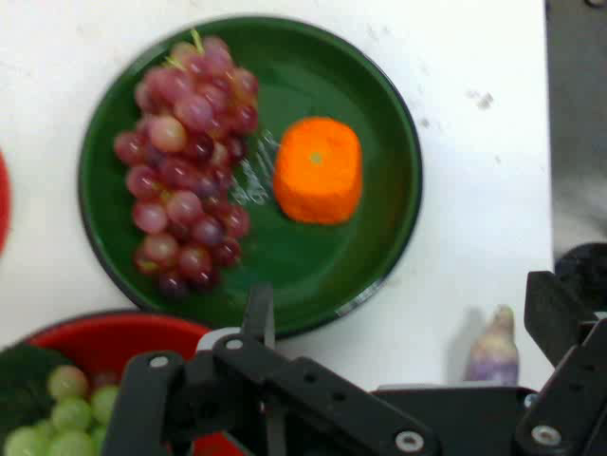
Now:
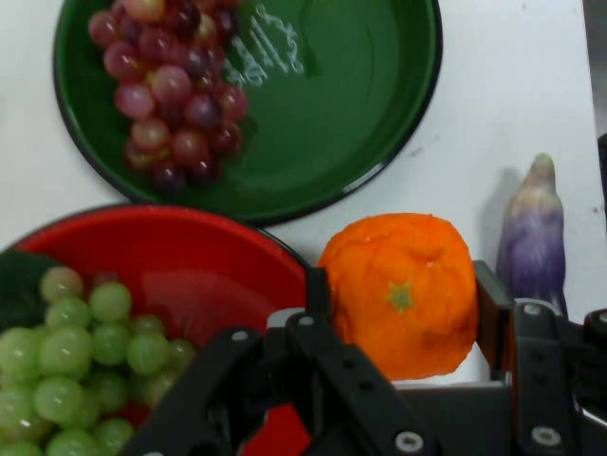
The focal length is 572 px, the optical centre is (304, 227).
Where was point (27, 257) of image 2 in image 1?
[38, 353]
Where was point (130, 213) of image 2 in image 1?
[135, 319]
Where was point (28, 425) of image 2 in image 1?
out of view
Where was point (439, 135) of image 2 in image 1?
[421, 272]
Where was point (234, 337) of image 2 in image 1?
on the gripper
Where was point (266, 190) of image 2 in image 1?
hidden
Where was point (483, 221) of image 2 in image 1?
[453, 357]
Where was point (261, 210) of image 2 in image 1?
hidden
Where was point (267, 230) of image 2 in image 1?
hidden
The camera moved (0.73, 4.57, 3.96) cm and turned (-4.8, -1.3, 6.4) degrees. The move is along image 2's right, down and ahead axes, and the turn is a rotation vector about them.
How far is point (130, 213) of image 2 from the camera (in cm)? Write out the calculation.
Match in image 1: (135, 319)
Lens distortion: small
Without the rotation = (135, 319) rotated by (4.8, 1.3, -6.4) degrees = (159, 287)
Parallax in y = 287 - 213 = 74 px
Pixels from centre = 287 - 227 = 60 px
Depth = (focal length * move down - pixels from centre * move ahead) / parallax = (572 * 4.57 - 60 * 3.96) / 74 = (2614.04 - 237.6) / 74 = 2376.44 / 74 = 32.1 cm
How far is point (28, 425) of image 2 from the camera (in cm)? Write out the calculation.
Match in image 1: out of view, so can't triangulate
Depth by eye ~ 25.2 cm
